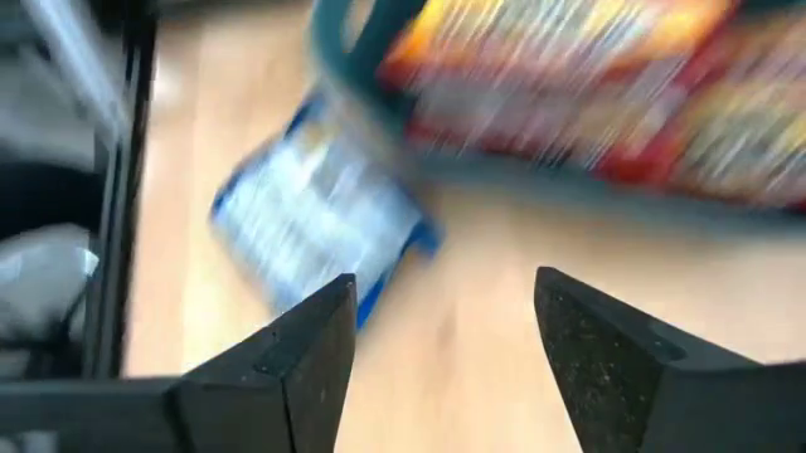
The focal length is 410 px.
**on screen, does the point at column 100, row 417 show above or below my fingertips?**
Below.

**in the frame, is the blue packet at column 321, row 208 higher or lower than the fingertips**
Higher.

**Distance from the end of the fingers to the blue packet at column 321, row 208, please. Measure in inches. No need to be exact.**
Around 7 inches.

